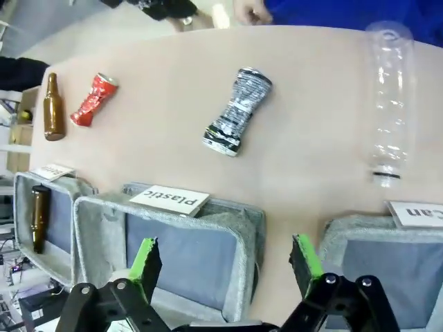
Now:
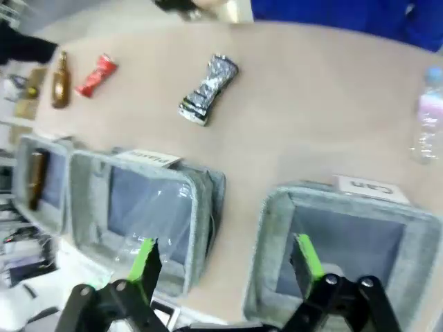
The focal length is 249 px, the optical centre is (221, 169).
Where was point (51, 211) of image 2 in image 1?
[60, 255]
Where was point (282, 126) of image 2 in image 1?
[327, 152]
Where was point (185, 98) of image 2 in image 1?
[211, 126]
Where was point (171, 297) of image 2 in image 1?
out of view
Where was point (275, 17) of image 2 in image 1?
[303, 21]
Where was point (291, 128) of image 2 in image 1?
[337, 152]
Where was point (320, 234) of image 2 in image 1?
[373, 267]
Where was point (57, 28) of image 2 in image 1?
[44, 47]
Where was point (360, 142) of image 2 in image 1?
[411, 163]
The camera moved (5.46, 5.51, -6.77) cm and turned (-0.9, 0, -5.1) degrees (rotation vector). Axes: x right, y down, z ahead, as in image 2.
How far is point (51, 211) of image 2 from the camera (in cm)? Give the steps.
In image 1: (60, 255)
Lens distortion: too large to triangulate
Depth ≈ 60.9 cm
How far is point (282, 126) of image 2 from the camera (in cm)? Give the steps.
In image 1: (327, 152)
Lens distortion: too large to triangulate
Depth ≈ 41.2 cm
